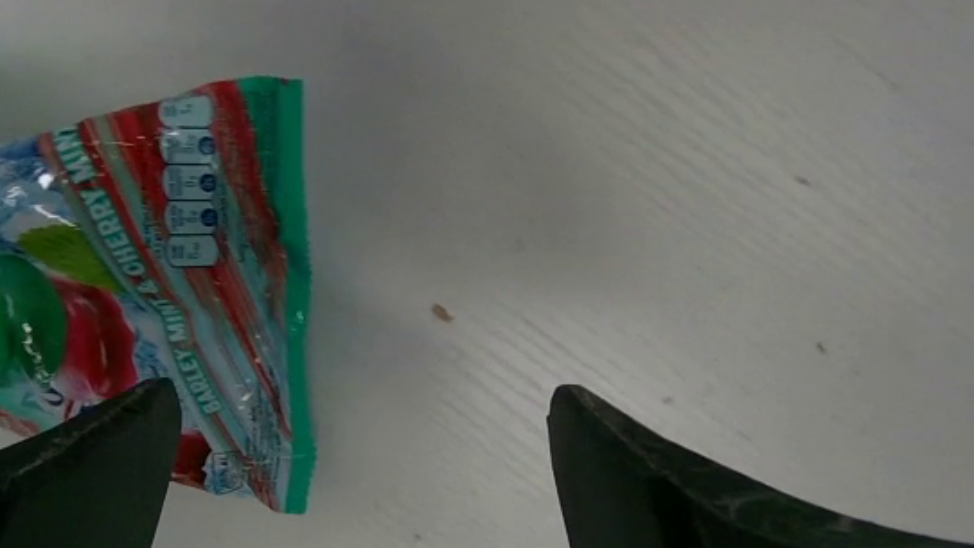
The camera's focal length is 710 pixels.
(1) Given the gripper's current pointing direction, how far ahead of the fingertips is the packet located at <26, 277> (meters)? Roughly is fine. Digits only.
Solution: 0.04
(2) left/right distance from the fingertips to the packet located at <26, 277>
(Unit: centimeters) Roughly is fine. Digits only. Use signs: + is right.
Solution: -9
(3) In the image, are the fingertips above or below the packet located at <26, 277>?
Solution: below
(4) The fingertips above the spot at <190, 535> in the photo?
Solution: yes
